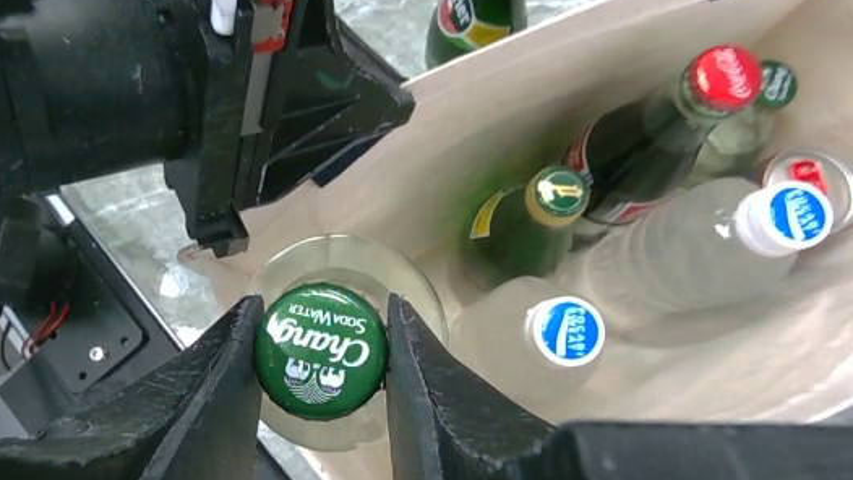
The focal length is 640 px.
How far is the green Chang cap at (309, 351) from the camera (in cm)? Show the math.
Real size ≈ 2.3 cm
Endpoints: (255, 351), (386, 351)
Size in the image = 386 − 255 = 131 px
Depth = focal length × real size / size in the image = 640 × 2.3 / 131 = 11.2 cm
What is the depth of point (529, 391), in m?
0.304
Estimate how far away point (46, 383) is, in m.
0.483
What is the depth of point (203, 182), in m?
0.171
